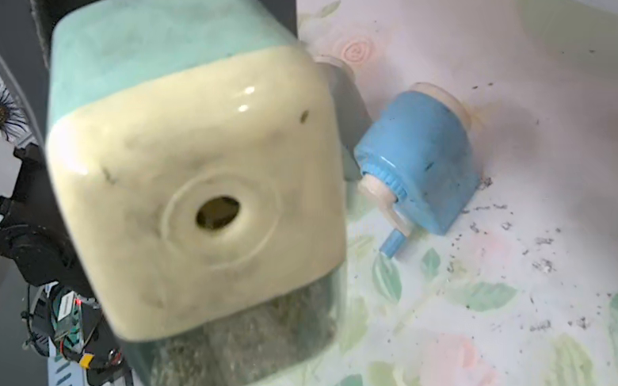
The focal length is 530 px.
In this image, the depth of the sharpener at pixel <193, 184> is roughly 90 mm.
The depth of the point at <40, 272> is 425 mm.
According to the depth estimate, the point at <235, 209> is 98 mm from the camera.
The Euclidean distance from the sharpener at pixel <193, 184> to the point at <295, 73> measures 25 mm.
